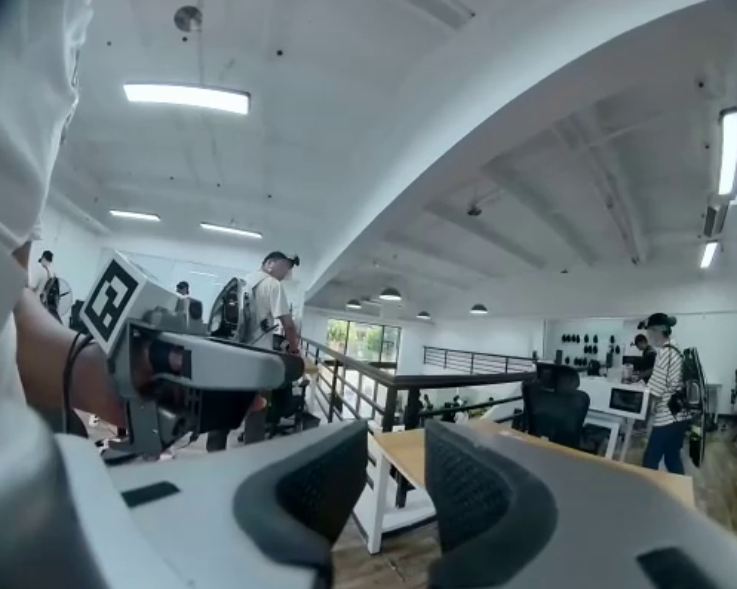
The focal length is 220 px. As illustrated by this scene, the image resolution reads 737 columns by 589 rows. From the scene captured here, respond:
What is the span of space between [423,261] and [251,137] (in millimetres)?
5070

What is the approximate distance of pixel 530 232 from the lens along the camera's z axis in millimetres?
4128

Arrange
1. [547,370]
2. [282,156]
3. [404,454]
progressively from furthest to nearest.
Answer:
[282,156] → [547,370] → [404,454]

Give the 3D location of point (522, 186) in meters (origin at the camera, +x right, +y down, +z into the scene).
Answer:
(2.399, -1.799, 2.941)

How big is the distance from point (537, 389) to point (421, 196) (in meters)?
1.609

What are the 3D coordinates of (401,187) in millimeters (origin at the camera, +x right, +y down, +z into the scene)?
(224, -782, 1557)

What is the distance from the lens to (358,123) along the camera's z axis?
267.0cm

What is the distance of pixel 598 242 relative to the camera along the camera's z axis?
3.519 m

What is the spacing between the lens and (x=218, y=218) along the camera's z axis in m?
5.782

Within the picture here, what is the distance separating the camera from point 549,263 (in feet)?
17.256

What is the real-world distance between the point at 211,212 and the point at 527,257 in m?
8.685

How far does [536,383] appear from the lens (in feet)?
4.059

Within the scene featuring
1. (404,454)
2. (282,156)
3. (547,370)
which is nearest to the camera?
(404,454)

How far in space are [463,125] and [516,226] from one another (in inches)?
161.64

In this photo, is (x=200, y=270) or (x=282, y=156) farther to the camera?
(x=200, y=270)

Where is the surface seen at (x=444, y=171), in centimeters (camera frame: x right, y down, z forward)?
(44.1, -75.9, 123.8)

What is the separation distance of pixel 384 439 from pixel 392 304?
7.842 m

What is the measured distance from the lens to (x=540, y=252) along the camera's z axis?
4.859 meters

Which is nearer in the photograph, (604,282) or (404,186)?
(404,186)

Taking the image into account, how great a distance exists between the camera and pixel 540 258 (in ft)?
17.040

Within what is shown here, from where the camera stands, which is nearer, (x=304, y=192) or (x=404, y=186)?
(x=404, y=186)

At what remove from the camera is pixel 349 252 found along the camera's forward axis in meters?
2.867

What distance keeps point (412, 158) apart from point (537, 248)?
5.019 metres
